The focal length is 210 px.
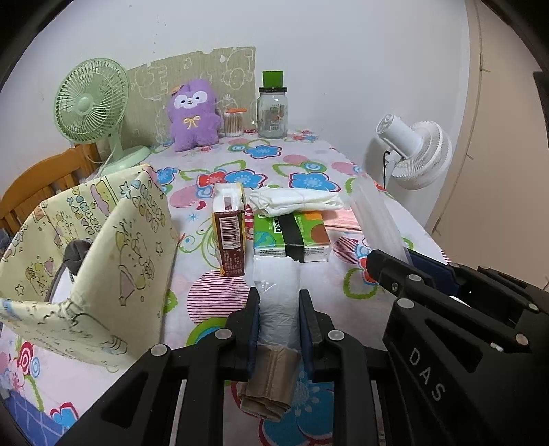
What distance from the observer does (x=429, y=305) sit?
0.227 ft

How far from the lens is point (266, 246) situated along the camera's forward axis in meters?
0.19

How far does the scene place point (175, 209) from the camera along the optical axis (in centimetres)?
27.2

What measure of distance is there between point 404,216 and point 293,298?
244 mm

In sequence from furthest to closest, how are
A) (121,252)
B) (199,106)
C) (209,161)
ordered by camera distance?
(199,106) > (209,161) > (121,252)

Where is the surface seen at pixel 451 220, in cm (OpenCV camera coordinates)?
(99.1, -10.9, 89.4)

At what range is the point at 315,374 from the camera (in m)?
0.06

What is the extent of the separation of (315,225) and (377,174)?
2.598 ft

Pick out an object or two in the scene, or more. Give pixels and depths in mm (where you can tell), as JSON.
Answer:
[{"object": "white fan", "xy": [417, 150], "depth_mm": 546}, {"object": "green fan", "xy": [91, 102]}, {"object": "white plastic-wrapped roll", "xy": [276, 302], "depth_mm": 102}, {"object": "folded white cloth", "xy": [295, 200], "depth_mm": 200}]

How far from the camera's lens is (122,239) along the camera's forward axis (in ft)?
0.35

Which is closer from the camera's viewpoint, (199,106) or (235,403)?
(235,403)

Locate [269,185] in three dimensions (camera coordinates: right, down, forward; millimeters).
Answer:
(-10, -82, 313)

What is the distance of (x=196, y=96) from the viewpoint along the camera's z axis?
429 millimetres

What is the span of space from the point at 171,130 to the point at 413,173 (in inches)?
28.67

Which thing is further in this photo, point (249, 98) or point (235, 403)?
point (249, 98)

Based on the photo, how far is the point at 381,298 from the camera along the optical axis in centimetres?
17.1

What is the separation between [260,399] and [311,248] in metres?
0.14

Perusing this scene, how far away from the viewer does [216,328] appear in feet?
0.49
